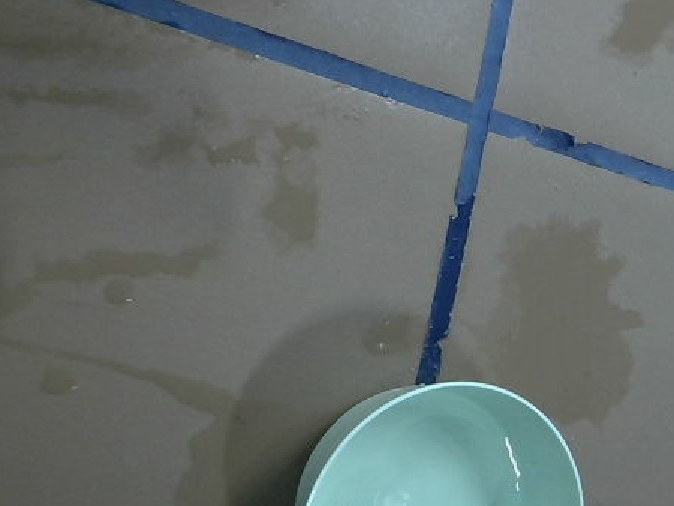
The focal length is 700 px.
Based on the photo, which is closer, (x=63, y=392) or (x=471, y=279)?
(x=63, y=392)

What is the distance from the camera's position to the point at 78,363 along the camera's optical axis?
25.6 centimetres

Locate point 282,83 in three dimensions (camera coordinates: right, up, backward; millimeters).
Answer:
(-21, 67, -277)

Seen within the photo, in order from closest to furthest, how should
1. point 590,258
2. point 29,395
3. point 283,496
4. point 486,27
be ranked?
point 29,395, point 283,496, point 486,27, point 590,258

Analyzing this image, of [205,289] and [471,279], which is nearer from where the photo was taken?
[205,289]

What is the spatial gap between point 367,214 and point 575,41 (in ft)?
0.436

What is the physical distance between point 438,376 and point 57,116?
182mm

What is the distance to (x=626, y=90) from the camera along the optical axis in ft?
1.081

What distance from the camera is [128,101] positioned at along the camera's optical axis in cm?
25.9

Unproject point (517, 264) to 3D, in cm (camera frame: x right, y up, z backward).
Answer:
(8.2, -0.5, -31.3)

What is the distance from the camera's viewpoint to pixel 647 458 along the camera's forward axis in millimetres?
339

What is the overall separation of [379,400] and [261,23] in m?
0.153

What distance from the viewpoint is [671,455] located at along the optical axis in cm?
34.3

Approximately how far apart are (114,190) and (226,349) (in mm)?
73

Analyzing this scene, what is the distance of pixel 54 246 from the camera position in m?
0.253

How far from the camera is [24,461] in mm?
252

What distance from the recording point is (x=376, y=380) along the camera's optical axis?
29.3cm

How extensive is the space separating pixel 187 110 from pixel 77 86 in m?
0.039

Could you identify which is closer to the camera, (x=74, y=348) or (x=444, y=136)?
(x=74, y=348)

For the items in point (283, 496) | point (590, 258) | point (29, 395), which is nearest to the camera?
point (29, 395)

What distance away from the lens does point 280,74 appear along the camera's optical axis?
277 millimetres

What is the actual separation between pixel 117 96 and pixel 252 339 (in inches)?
4.07

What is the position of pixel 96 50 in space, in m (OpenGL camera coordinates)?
(-0.086, 0.073, -0.256)
